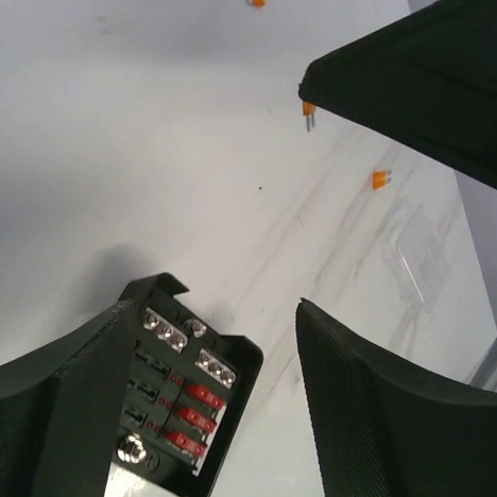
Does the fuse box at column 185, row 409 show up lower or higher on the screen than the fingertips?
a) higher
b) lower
b
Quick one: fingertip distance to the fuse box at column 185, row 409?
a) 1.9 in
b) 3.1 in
b
